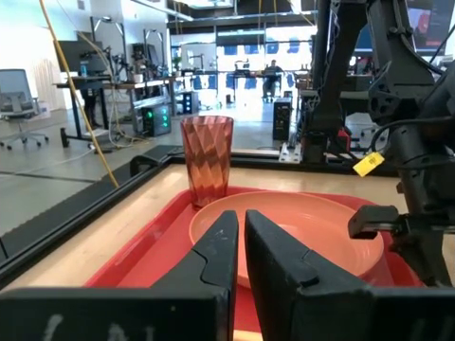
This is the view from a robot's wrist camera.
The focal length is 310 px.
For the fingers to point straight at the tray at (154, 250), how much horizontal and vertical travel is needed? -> left by 3.8 in and down by 7.5 in
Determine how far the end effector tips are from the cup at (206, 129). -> 15.1 in
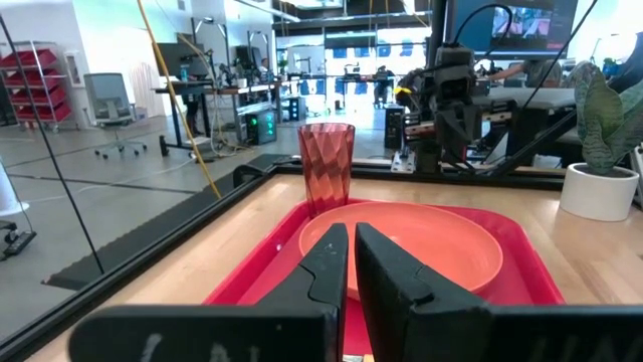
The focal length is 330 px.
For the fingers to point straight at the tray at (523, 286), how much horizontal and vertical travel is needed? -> right by 8.6 in and down by 7.1 in
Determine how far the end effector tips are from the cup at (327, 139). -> 15.1 in
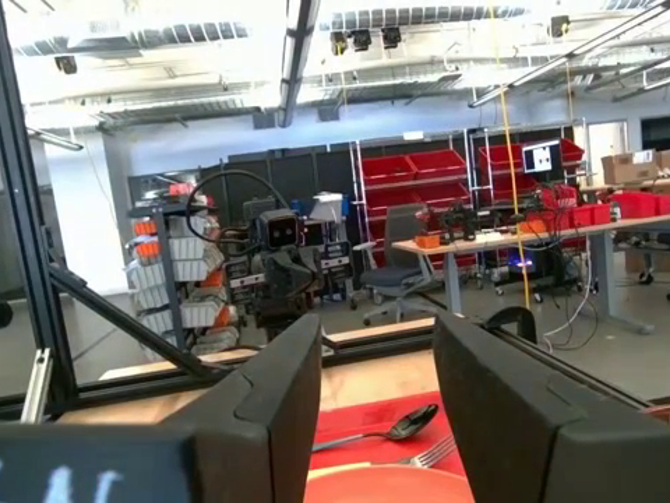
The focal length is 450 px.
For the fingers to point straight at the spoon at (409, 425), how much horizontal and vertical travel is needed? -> right by 3.0 in and down by 12.0 in
